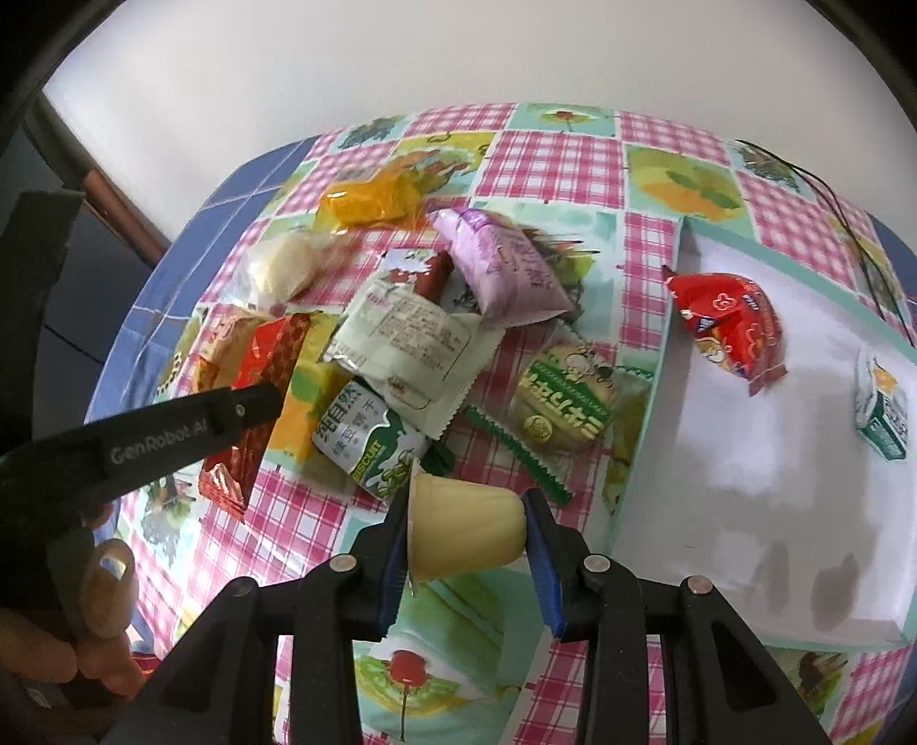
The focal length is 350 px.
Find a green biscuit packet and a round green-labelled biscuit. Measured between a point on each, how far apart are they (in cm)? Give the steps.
Green biscuit packet: pixel (373, 441), depth ≈ 16.5 cm
Round green-labelled biscuit: pixel (570, 396), depth ≈ 16.0 cm
Difference across the image ≈ 9.6 cm
Depth difference = 16.5 - 16.0 = 0.5 cm
Distance = √(difference across the image² + depth difference²) = √(9.6² + 0.5²) = 9.6 cm
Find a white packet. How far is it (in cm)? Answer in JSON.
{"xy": [407, 338], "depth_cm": 16.4}
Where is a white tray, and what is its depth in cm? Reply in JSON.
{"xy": [745, 487], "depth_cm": 13.7}
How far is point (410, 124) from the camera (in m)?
0.33
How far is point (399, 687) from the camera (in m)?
0.13
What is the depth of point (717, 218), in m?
0.20
